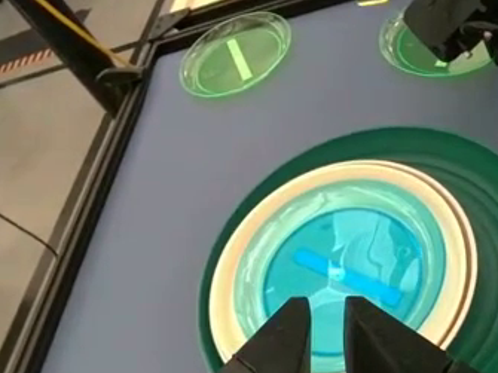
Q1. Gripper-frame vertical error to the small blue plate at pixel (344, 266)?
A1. Down by 3.2 in

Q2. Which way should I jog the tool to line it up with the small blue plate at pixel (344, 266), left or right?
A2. Right

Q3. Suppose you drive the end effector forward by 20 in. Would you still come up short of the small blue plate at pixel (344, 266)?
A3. No

